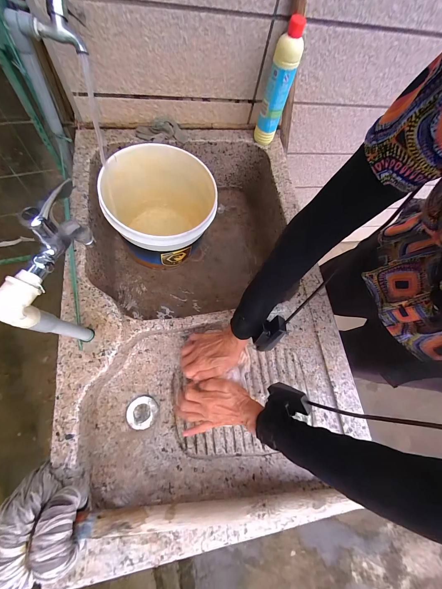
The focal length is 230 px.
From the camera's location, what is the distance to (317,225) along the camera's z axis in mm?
312

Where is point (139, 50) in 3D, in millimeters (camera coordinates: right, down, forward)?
(-182, -547, 510)

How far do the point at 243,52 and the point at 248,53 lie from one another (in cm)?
1.2

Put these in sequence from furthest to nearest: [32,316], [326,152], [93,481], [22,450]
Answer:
[22,450]
[326,152]
[93,481]
[32,316]

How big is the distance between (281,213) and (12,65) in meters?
0.794

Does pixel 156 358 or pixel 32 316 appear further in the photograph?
pixel 156 358

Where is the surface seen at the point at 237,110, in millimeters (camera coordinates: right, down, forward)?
(46, -519, 646)

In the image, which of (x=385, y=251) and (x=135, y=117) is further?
(x=135, y=117)

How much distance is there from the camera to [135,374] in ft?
1.636

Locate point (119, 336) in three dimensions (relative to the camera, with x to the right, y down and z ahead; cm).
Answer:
(-19.2, 8.0, 44.2)

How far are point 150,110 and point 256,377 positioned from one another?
0.725 m

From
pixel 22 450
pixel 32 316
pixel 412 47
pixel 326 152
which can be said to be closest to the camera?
pixel 32 316

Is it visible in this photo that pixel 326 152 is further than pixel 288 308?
Yes

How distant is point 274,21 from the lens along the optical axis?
0.482 meters

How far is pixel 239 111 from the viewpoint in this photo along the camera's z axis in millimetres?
649

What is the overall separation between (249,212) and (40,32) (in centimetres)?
59.8

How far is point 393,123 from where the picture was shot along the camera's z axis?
0.192m

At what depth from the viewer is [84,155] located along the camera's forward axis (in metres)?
0.578

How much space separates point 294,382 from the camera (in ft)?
1.543

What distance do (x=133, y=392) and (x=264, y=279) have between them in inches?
14.25

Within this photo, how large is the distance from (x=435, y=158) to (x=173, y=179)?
0.621 meters

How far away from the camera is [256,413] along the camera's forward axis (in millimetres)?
386

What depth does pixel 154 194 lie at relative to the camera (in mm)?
696
